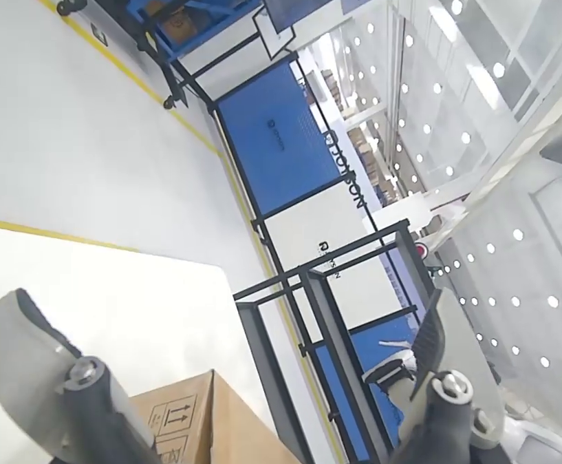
The camera is separated from the point at x=556, y=162 by 4.00 metres.
In this image, the depth of the point at x=538, y=192 is roughly 4.25 metres.
In the real scene, the point at x=90, y=409 and the point at x=538, y=192 are separated by 5.38 metres, point to point.
Measured from the camera, the point at x=272, y=125 is 3.53 metres away.
The depth of the point at x=499, y=34 is 3.66 metres.
The camera sees the point at x=22, y=98 at a depth of 1.29 metres.
In this image, the depth of the point at x=294, y=451 is roughly 1.15 metres.
The distance between the lens and the point at x=90, y=409 is 0.06 metres.
